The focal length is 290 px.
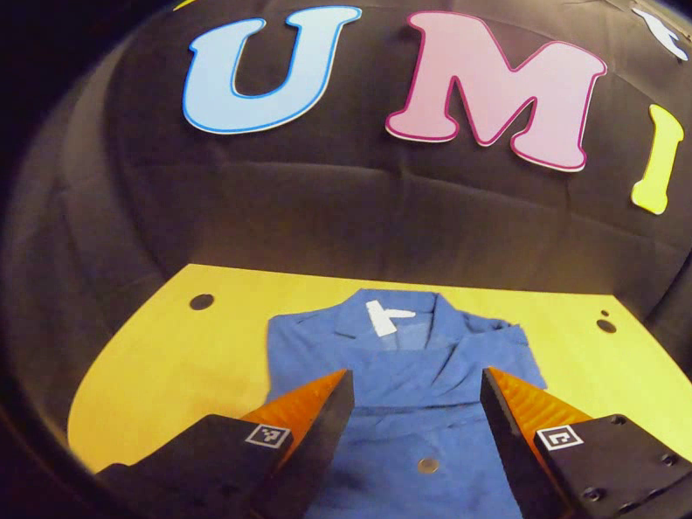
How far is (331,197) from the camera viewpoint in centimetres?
46.6

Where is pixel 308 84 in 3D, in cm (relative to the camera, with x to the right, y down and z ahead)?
(-8.0, -30.6, 35.3)

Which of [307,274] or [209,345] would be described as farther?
[307,274]

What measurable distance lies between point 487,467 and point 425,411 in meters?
0.114

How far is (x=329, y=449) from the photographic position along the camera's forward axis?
95mm

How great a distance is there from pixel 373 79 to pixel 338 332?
1.435 feet

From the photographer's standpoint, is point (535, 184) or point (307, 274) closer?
point (535, 184)

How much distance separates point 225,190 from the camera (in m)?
0.481

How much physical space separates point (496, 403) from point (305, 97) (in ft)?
1.548

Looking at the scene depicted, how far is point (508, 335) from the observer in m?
0.355

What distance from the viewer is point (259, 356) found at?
37.6cm

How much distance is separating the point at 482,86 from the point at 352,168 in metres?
0.253

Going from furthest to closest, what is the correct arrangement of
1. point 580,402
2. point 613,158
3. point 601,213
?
point 601,213 > point 613,158 > point 580,402

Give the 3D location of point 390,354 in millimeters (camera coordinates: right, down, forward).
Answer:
(58, 151, 369)

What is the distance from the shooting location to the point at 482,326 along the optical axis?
406 mm

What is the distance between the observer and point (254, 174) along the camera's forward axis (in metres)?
0.456

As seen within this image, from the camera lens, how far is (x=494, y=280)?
0.513m

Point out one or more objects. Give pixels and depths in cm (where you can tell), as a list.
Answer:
- blue buttoned garment (409, 411): 28.0 cm
- yellow wooden table (155, 367)
